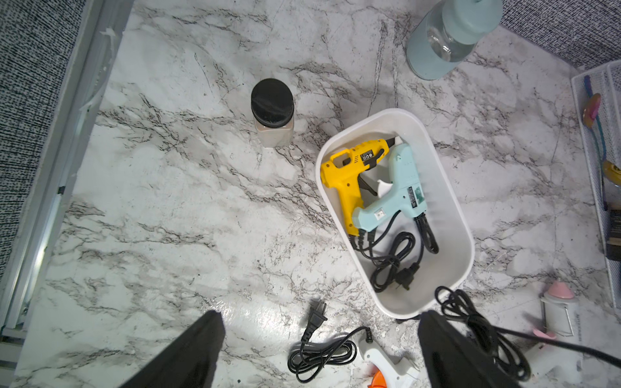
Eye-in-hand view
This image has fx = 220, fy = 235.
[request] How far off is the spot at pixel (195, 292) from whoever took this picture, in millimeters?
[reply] 300 millimeters.
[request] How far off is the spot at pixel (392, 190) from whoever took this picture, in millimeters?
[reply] 297 millimeters.
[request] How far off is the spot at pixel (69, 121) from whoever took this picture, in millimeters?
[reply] 302 millimeters.
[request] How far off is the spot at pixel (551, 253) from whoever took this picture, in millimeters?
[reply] 404 millimeters.
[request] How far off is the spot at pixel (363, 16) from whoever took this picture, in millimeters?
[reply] 335 millimeters.
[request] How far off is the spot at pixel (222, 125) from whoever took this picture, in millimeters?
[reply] 303 millimeters.
